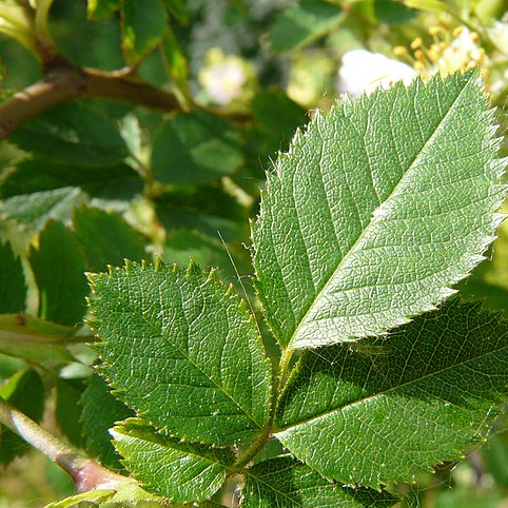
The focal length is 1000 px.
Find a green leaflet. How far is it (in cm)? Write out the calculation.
Pixel: (377, 211)
Edges: (274, 333), (483, 93)
Size in the image = √((483 - 274)² + (333 - 93)²) = 318 px
Real size ≈ 3.3 cm
Depth = focal length × real size / size in the image = 1000 × 3.3 / 318 = 10.4 cm
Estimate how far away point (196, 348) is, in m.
0.102
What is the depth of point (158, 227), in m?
0.181
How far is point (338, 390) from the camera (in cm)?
10.3
